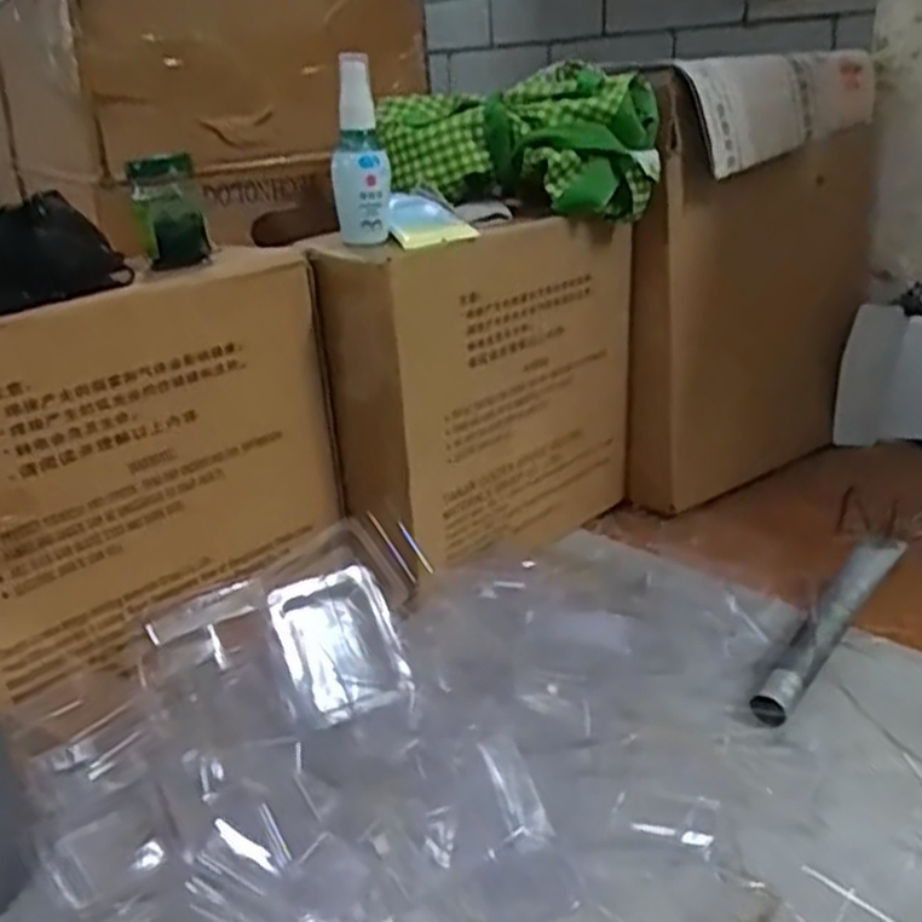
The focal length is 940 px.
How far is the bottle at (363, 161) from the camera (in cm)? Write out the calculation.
Opposite edges: (361, 53), (360, 246)
Real size: about 13.2 cm
Size in pixels = sqrt((361 - 360)^2 + (246 - 53)^2) = 193 px
Distance = focal length * real size / size in pixels = 940 * 13.2 / 193 = 64.3 cm
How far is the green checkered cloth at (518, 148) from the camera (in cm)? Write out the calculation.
Opposite edges: (376, 120), (657, 148)
Real size: about 22.2 cm
Size in pixels = sqrt((657 - 376)^2 + (148 - 120)^2) = 282 px
Distance = focal length * real size / size in pixels = 940 * 22.2 / 282 = 74.0 cm
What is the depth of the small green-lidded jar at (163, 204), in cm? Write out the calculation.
Opposite edges: (158, 155), (181, 268)
Real size: about 7.5 cm
Size in pixels = sqrt((181 - 158)^2 + (268 - 155)^2) = 115 px
Distance = focal length * real size / size in pixels = 940 * 7.5 / 115 = 61.3 cm
